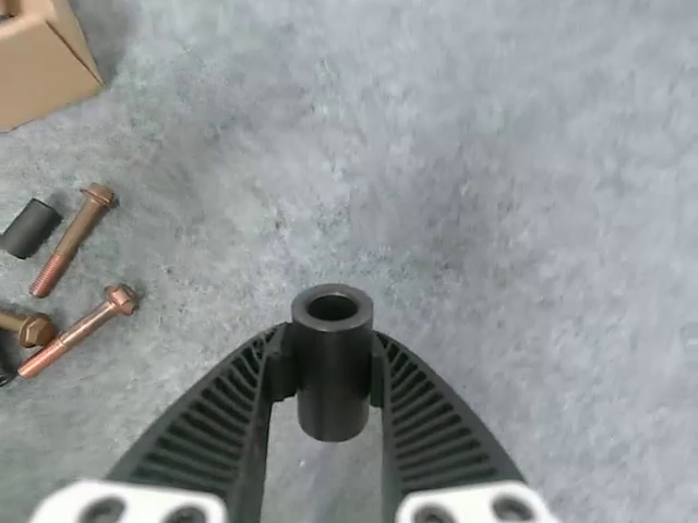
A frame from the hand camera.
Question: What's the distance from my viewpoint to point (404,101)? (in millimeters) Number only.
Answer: 325

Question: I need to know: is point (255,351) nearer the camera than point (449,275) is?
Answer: yes

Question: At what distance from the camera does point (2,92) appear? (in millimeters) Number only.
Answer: 284

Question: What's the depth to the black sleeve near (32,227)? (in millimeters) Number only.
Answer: 287

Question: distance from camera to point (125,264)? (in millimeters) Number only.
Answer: 298

